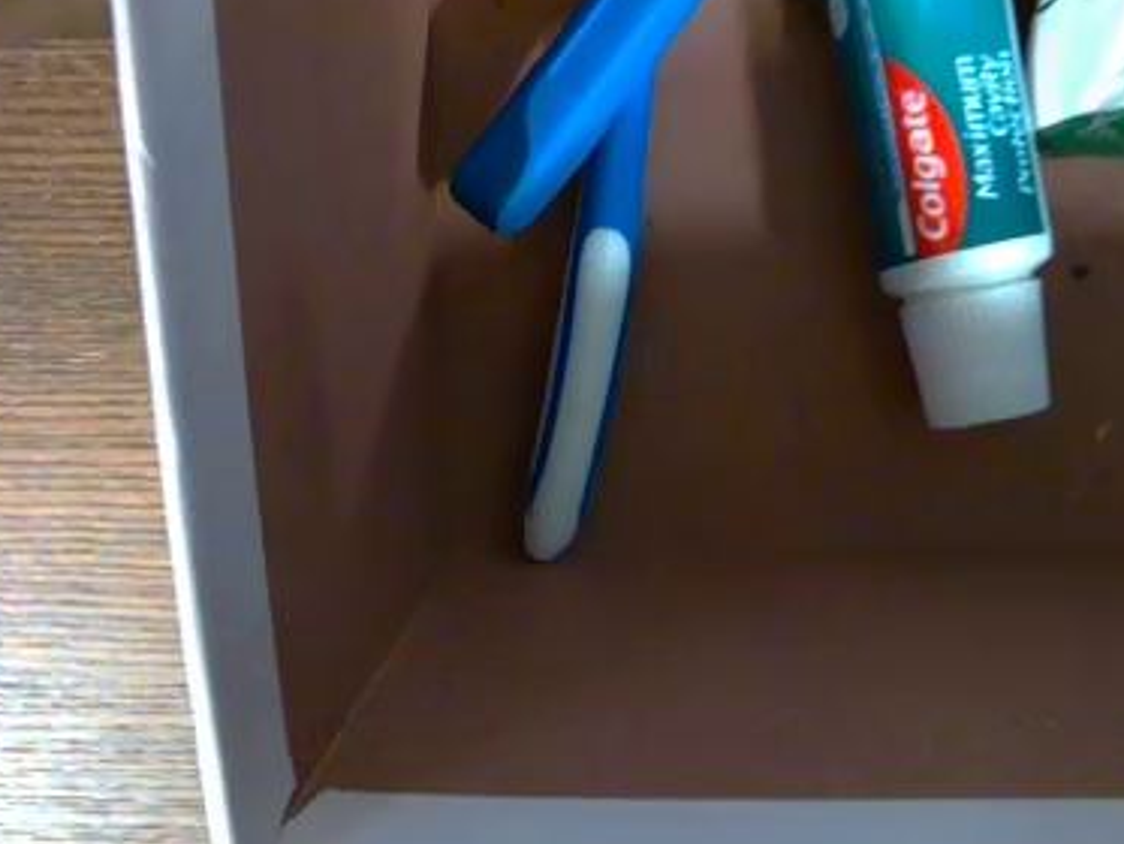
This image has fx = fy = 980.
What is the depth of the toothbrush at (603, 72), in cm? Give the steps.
Real size ≈ 1.1 cm
Edge pixels: (558, 37), (630, 92)
Size in the image = √((630 - 558)² + (92 - 37)²) = 91 px
Depth = focal length × real size / size in the image = 980 × 1.1 / 91 = 11.8 cm
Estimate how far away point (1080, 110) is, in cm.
11.9
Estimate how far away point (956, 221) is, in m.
0.123
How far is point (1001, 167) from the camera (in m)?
0.122
